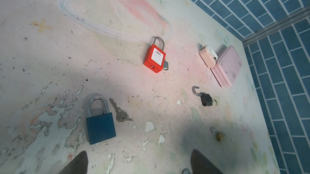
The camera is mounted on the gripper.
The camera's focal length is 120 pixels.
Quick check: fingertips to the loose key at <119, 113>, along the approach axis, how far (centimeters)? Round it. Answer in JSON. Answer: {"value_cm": 10}
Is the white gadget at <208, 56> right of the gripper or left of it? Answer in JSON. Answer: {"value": "right"}
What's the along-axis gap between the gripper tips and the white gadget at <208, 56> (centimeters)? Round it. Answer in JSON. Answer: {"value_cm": 31}
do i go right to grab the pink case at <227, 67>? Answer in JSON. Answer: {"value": true}
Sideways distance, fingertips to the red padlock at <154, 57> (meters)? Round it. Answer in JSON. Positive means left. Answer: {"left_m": -0.04}
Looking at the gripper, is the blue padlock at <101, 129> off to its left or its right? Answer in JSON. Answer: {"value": "left"}
